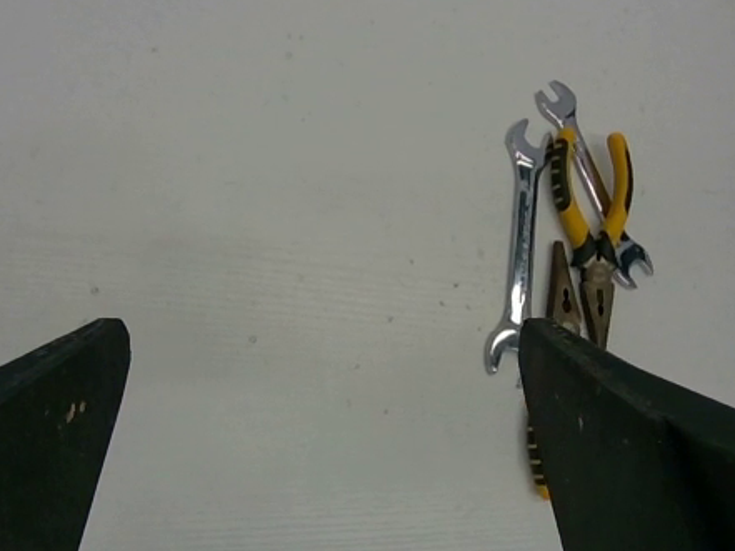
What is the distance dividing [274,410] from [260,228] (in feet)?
0.35

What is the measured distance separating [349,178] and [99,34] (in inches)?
6.90

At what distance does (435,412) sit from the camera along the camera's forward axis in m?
0.40

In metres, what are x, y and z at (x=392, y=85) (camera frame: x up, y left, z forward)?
(0.127, -0.017, 0.434)

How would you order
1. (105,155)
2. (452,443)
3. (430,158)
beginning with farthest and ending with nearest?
1. (430,158)
2. (452,443)
3. (105,155)

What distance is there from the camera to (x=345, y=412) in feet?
1.27

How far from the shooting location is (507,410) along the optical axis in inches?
16.40

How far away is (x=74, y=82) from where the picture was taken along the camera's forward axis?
1.227 ft

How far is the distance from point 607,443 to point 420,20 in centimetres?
40.2

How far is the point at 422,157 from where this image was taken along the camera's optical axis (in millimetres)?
430

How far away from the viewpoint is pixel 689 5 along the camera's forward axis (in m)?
0.52

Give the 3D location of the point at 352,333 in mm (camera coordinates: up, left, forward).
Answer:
(-35, 9, 396)

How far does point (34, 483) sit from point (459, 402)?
326mm

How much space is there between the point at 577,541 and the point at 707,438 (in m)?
0.05

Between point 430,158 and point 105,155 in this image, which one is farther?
point 430,158

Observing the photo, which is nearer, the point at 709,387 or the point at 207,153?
the point at 207,153

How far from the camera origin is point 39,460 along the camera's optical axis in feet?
0.35

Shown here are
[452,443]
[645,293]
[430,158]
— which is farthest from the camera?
[645,293]

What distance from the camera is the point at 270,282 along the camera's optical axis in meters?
0.39

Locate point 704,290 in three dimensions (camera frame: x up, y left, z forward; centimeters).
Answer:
(-1.1, -24.4, 47.7)

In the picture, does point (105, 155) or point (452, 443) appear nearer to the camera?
point (105, 155)

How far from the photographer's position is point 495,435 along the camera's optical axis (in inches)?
16.21

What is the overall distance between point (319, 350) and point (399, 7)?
24.2cm
